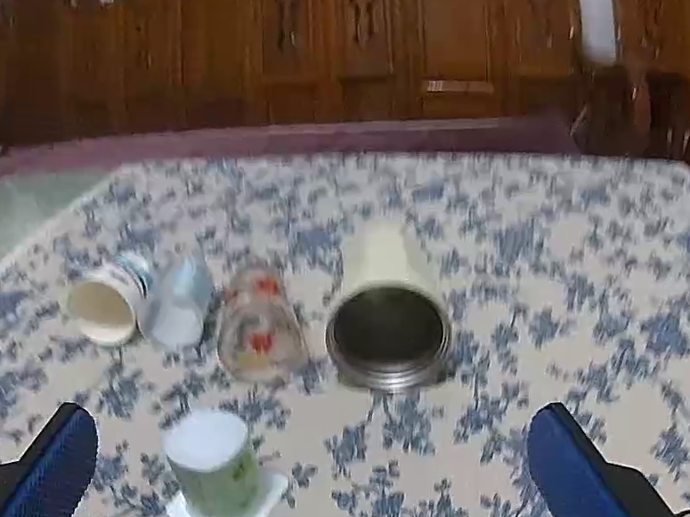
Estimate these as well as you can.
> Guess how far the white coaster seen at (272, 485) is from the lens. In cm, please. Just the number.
33.3
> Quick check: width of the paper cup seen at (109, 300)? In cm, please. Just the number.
6.4
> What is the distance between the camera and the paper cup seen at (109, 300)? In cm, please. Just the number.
47.7
